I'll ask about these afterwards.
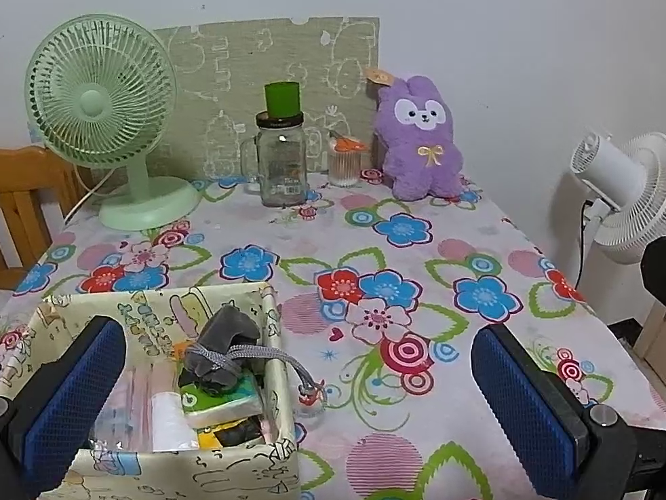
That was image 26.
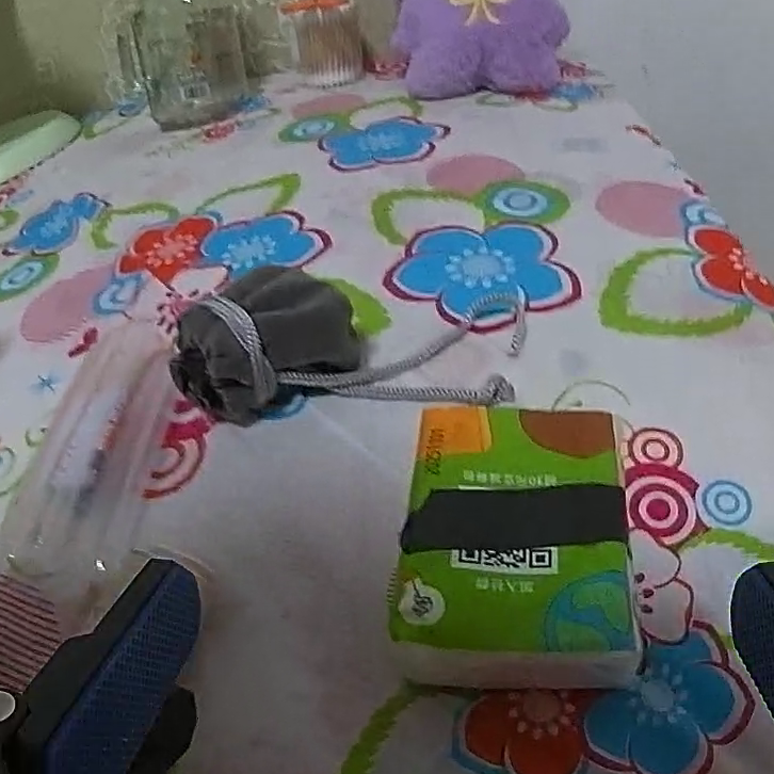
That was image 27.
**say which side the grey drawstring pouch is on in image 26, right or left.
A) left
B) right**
A

